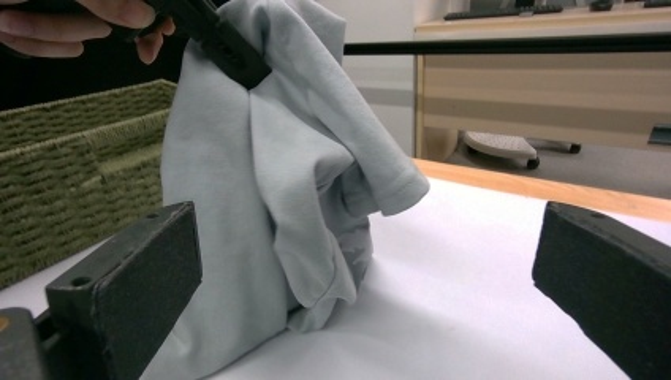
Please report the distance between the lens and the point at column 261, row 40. roughly 8.4 inches
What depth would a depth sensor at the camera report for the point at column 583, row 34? roughly 43.7 inches
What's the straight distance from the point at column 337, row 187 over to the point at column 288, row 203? roughly 2.1 inches
